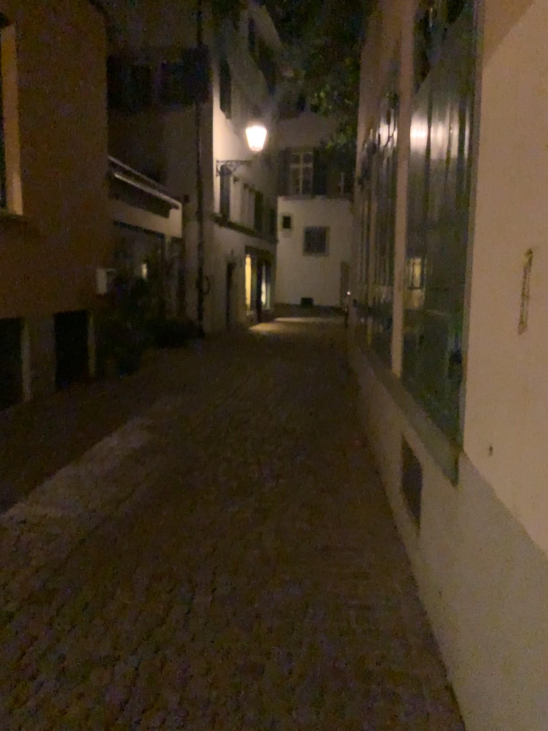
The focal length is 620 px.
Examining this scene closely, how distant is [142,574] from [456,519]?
5.63 ft

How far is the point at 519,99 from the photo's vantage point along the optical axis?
161cm

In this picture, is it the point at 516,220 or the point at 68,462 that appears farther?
the point at 68,462

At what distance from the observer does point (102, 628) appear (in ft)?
8.84

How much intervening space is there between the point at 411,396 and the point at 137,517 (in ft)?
6.22

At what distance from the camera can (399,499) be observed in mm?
3488

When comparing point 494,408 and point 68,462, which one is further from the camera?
point 68,462

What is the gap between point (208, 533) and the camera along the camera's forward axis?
11.9ft

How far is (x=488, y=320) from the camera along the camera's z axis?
72.9 inches

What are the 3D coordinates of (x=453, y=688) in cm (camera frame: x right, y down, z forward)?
(64, 116, 217)

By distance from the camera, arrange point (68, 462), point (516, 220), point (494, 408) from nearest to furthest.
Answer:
1. point (516, 220)
2. point (494, 408)
3. point (68, 462)

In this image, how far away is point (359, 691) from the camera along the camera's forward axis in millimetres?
2252

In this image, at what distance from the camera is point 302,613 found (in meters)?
2.75

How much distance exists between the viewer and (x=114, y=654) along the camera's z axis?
251cm

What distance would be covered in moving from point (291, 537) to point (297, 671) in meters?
1.19

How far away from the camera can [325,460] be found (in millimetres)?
4992

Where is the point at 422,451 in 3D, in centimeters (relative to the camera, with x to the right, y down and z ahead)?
(72, 45, 295)

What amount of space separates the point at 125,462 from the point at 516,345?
387 cm

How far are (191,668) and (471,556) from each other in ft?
3.89

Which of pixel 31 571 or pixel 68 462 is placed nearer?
pixel 31 571

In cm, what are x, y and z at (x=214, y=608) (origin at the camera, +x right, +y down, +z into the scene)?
(-27, 114, 281)

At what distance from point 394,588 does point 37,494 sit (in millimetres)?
2532

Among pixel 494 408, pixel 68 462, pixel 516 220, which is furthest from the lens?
pixel 68 462
